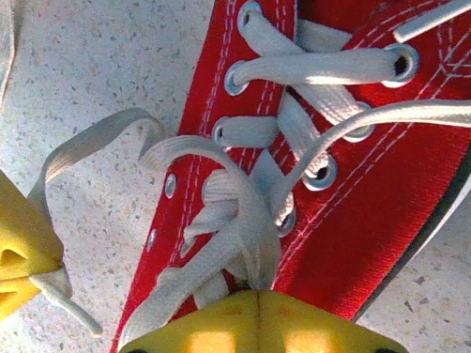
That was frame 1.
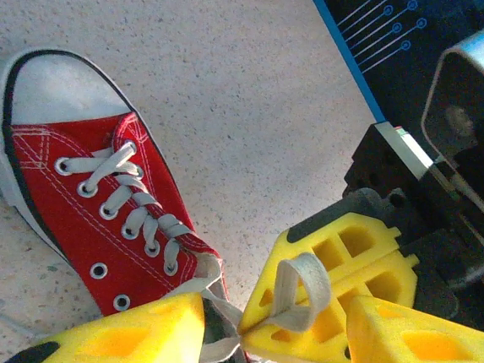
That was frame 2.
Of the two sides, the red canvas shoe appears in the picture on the left.
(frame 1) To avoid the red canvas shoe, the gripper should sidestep left.
